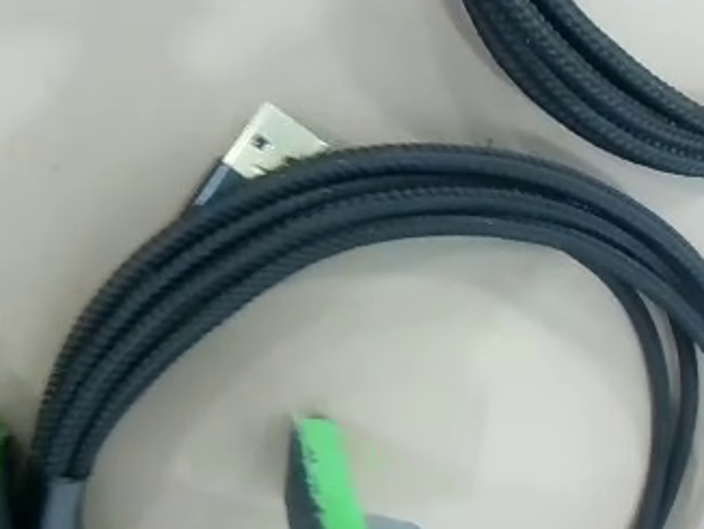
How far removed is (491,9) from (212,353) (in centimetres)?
7.8

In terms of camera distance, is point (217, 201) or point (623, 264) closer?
point (217, 201)

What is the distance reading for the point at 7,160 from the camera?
0.125 metres

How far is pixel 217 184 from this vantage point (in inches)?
5.20

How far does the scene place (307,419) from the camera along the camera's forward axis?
14.8cm

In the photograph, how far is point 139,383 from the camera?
0.121 metres

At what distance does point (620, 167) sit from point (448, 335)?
0.047 meters

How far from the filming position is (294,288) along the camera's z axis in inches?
5.61

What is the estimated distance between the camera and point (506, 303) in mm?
151

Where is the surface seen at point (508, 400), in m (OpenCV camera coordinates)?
(0.032, 0.028, 0.159)

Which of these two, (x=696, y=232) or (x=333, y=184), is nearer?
(x=333, y=184)

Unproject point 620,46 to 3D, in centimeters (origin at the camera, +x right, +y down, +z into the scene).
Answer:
(5.0, -4.1, 13.8)

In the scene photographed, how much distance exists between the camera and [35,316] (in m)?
0.135

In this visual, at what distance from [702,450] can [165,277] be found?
0.449 feet

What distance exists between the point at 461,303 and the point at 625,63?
0.055 meters

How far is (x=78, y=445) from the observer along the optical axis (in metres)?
0.121
